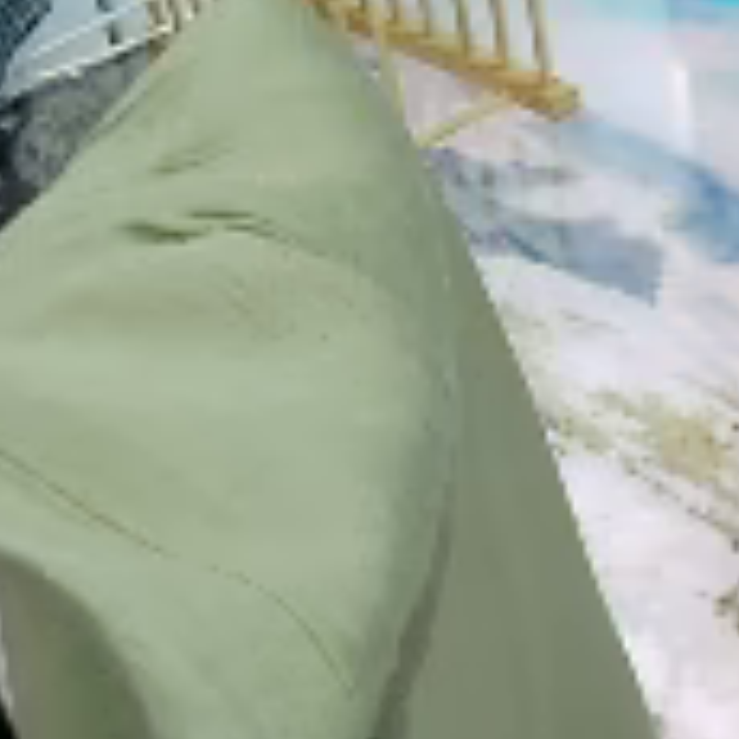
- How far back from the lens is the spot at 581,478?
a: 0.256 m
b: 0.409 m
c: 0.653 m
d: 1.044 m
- c
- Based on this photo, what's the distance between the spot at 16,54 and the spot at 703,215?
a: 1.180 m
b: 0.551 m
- b
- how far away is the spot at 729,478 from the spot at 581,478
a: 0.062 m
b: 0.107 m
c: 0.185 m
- a
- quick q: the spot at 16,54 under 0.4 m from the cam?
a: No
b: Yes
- a
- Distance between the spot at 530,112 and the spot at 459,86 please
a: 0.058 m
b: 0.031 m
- a
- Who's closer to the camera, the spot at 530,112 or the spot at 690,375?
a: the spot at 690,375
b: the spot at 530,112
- a
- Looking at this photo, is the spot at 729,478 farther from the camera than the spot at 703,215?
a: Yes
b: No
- b
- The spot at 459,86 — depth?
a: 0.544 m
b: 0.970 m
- b
